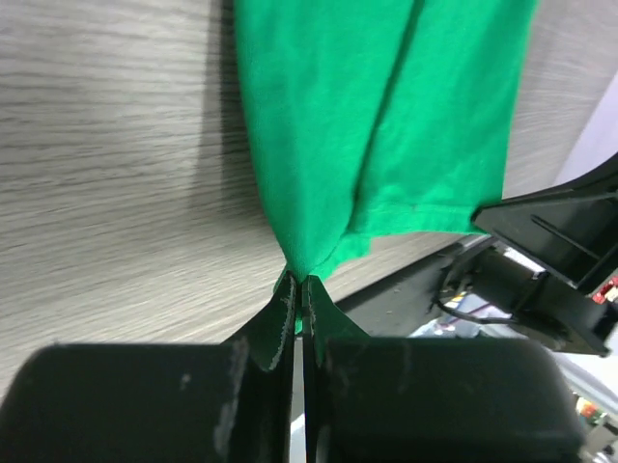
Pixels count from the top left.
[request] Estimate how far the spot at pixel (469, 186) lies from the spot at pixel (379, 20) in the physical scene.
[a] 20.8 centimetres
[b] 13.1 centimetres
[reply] [b] 13.1 centimetres
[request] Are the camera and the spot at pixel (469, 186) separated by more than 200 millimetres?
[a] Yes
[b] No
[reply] [a] Yes
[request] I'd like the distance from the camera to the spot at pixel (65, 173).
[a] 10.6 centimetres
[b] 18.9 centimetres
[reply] [a] 10.6 centimetres
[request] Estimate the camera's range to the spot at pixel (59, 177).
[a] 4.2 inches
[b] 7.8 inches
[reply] [a] 4.2 inches
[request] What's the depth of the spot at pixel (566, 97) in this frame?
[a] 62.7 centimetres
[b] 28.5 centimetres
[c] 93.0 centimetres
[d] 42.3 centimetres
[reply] [d] 42.3 centimetres
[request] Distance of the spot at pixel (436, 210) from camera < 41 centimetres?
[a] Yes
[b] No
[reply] [a] Yes
